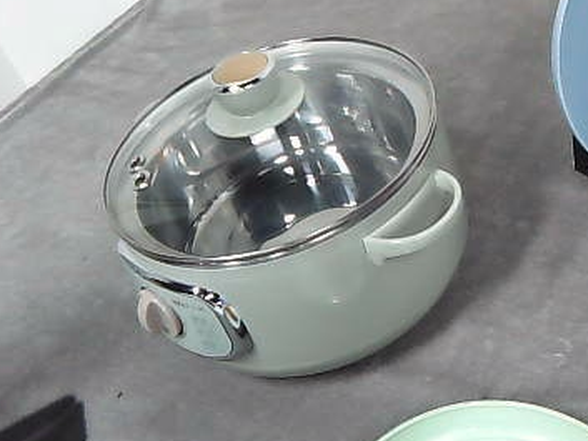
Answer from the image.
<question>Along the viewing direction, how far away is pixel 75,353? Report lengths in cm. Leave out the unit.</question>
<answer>63.4</answer>
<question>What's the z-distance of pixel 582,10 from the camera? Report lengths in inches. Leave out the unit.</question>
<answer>20.0</answer>
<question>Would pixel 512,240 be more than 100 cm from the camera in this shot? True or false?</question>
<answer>False.</answer>
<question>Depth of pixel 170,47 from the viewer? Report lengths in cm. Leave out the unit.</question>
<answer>99.3</answer>
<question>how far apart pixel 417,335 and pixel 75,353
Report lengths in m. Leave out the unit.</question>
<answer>0.285</answer>
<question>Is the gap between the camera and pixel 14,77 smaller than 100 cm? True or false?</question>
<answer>False.</answer>
